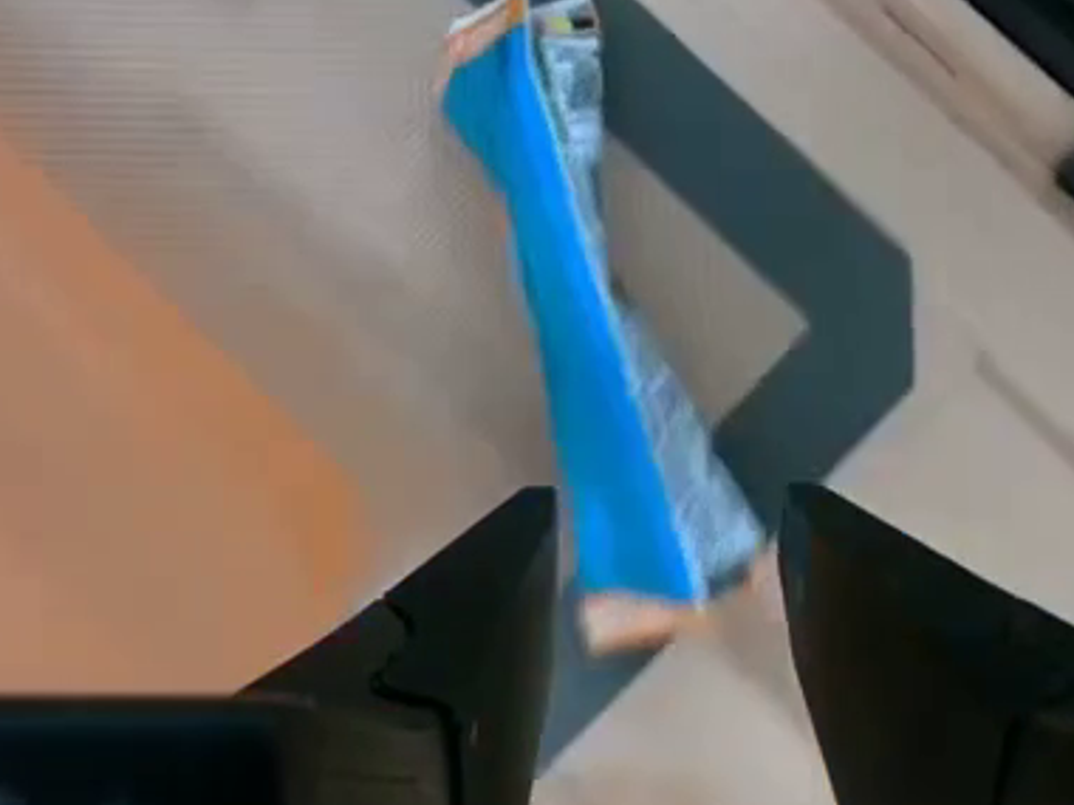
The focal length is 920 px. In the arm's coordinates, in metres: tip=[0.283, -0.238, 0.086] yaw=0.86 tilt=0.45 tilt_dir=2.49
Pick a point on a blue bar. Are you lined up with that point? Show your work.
Blue bar: pixel (592, 337)
Going straight down, the gripper lands at: (655, 501)
Error right in the image ≈ -0.012 m
Error up in the image ≈ 0.033 m
Image right, in the arm's axes = (cos(yaw), sin(yaw)) = (cos(0.86), sin(0.86)) = (0.652, 0.758)
Image up, in the arm's axes = (-sin(yaw), cos(yaw)) = (-0.758, 0.652)
Move = error right × image right + error up × image up = -0.012 × (0.652, 0.758) + 0.033 × (-0.758, 0.652) = (-0.033, 0.012) m
Goal = tip + move = (0.283, -0.238) + (-0.033, 0.012) = (0.250, -0.226) m
Distance to move = √((-0.033)² + 0.012²) = 0.035 m
Lined up (within 0.02 m)? 0.035 ≥ 0.02, so no
